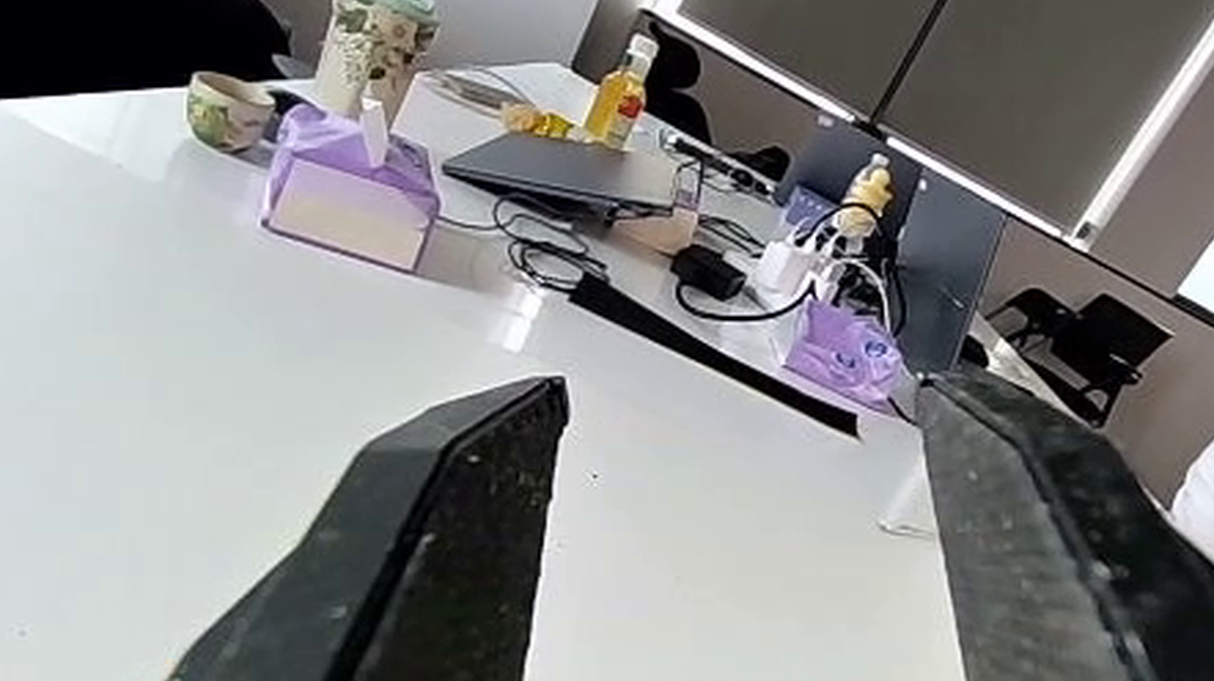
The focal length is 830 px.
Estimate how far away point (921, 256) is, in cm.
104.1
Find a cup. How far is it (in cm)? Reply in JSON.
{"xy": [232, 111], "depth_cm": 60.2}
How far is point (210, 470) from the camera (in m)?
0.34
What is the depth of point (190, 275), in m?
0.45
